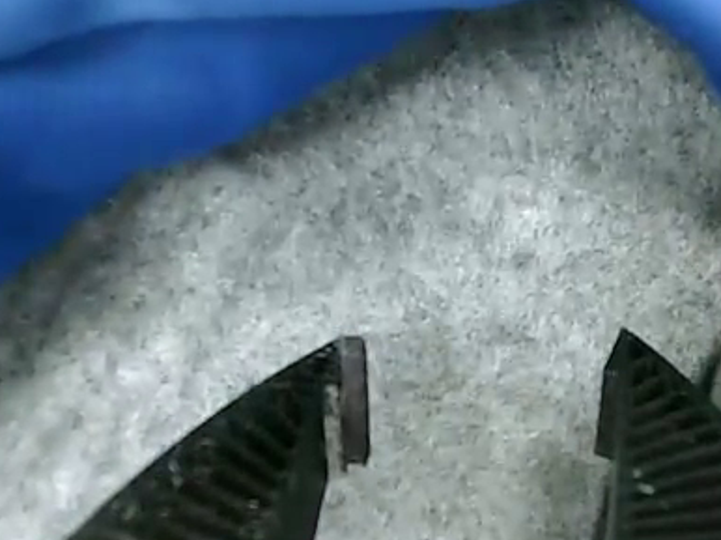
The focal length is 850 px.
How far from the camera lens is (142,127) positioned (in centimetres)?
10.9

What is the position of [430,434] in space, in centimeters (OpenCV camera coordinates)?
(1.2, 2.8, 14.9)

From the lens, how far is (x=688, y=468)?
3.87 inches

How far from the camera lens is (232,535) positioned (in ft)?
0.305

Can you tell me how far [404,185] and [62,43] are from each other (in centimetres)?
6.8

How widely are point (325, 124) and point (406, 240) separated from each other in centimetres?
2.5

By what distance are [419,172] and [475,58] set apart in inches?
0.91

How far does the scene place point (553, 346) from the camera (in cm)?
15.1

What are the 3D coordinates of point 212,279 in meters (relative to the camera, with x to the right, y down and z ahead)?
(-0.025, 0.002, 0.146)

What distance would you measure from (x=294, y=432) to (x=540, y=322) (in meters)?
0.059

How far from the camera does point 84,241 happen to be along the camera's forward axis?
0.144 m

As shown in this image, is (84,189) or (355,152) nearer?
(84,189)

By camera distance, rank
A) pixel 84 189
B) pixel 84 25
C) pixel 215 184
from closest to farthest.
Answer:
pixel 84 25, pixel 84 189, pixel 215 184

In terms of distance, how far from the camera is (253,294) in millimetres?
146

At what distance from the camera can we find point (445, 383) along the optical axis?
0.149m

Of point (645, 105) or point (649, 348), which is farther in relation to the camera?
point (645, 105)

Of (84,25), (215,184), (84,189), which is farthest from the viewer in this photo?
(215,184)

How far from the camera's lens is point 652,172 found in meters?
0.154

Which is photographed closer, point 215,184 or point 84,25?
point 84,25

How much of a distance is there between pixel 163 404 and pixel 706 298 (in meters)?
0.098

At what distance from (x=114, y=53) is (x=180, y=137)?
0.059ft

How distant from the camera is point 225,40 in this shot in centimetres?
10.2

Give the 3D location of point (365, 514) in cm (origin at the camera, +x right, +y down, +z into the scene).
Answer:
(0.1, 4.2, 14.8)
